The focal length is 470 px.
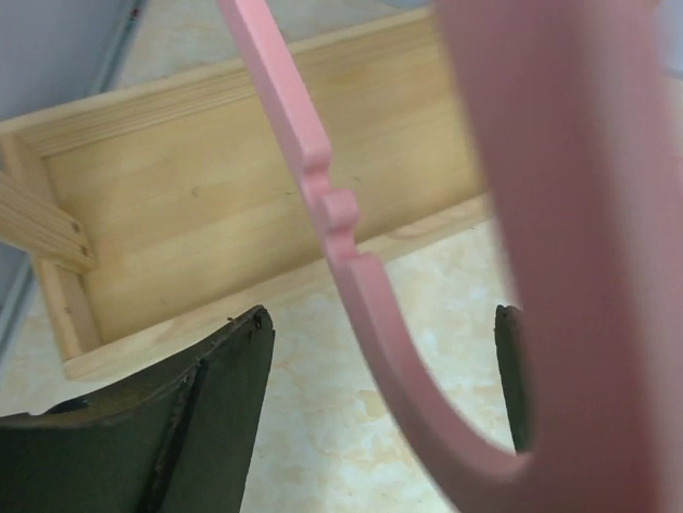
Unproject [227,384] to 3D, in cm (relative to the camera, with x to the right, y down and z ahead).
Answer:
(-2.6, 2.9, 10.9)

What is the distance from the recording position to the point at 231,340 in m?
0.114

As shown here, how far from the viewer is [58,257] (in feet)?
1.280

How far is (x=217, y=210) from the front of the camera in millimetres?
471

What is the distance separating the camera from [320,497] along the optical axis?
1.347ft

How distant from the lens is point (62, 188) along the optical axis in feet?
1.532

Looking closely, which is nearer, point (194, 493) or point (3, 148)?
point (194, 493)

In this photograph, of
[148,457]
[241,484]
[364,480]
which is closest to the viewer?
[148,457]

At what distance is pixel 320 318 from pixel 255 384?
322 millimetres

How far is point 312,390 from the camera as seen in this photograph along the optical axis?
43.5 centimetres

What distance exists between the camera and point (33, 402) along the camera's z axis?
41.8 cm

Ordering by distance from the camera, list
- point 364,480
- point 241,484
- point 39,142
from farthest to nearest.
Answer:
point 39,142, point 364,480, point 241,484

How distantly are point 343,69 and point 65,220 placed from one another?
0.312 metres

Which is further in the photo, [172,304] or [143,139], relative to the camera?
[143,139]

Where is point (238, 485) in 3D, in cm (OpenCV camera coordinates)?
(-2.5, 5.5, 11.5)

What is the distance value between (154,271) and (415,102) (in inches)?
12.76

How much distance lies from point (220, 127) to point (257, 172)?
63 mm

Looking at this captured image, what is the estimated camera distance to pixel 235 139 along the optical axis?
0.493m

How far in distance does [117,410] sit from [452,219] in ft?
1.284

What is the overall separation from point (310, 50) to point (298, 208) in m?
0.161

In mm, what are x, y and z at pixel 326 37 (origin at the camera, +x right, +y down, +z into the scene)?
(-15, -224, 482)

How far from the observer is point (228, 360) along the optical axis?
11.0 cm

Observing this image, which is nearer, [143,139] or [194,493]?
[194,493]
